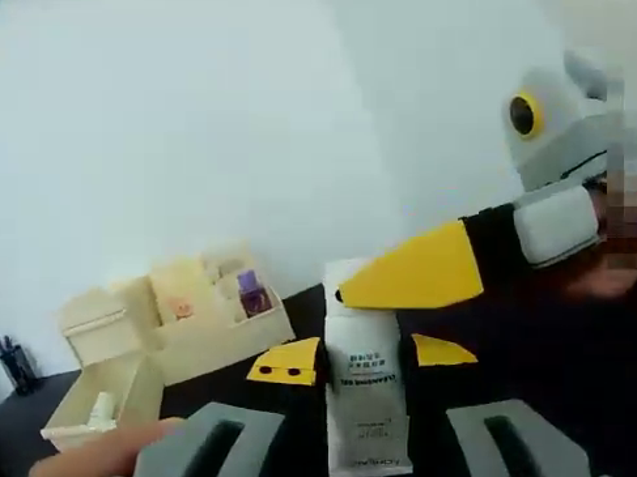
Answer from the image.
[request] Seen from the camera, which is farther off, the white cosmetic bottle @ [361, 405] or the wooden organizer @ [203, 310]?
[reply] wooden organizer
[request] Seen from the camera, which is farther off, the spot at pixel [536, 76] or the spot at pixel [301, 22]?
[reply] spot at pixel [301, 22]
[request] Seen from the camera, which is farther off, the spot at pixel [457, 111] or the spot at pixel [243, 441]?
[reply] spot at pixel [457, 111]
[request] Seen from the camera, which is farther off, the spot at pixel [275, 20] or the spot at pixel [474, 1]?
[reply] spot at pixel [275, 20]
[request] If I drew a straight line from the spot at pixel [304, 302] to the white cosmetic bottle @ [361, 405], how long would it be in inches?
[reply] 17.3
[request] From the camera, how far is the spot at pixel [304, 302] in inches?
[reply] 20.8
